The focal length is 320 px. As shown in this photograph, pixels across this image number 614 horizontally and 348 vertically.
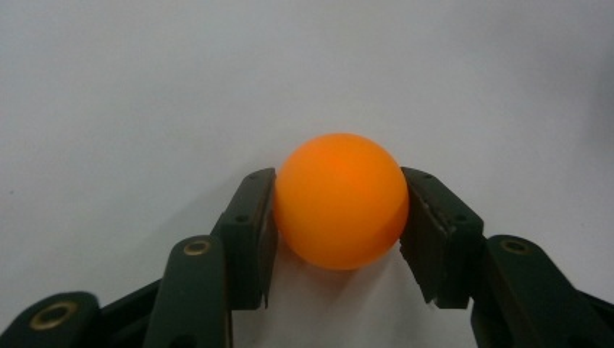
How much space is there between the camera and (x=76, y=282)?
0.094 meters

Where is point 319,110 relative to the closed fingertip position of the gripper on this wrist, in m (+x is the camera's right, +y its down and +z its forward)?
(-0.004, -0.036, 0.030)

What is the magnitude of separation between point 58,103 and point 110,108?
0.019 meters

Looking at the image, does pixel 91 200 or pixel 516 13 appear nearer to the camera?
pixel 91 200

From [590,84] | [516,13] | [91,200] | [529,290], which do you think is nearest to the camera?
[529,290]

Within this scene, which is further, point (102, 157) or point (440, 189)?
point (102, 157)

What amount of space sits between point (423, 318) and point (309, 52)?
13.0 centimetres

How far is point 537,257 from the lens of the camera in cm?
6.3

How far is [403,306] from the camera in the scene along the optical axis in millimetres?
106

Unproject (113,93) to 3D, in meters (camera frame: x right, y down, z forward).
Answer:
(-0.080, -0.033, 0.129)

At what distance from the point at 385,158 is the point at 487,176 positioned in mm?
84

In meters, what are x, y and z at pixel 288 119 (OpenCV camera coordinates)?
(-0.008, -0.024, 0.138)

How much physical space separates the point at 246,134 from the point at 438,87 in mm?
104

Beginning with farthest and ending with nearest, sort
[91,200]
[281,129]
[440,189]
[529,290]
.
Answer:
[281,129] > [91,200] > [440,189] > [529,290]

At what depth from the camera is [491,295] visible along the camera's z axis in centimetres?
6.4

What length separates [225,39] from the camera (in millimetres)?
156

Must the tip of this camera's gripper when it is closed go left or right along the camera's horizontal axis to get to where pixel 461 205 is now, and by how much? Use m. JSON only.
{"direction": "right", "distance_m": 0.027}

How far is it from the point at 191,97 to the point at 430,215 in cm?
10.8

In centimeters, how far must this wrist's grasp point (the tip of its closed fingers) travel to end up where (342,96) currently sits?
5.8

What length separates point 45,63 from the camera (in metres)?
0.131

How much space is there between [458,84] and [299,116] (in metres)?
0.093

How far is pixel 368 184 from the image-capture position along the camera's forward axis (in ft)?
0.245

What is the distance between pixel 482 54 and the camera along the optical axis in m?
0.187

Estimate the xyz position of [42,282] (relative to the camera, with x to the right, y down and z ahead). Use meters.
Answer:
(-0.078, 0.032, 0.092)

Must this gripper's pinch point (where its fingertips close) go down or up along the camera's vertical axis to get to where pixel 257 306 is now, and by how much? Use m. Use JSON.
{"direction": "down", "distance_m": 0.024}

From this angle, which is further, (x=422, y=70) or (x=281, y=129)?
(x=422, y=70)

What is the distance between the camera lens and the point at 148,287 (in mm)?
66
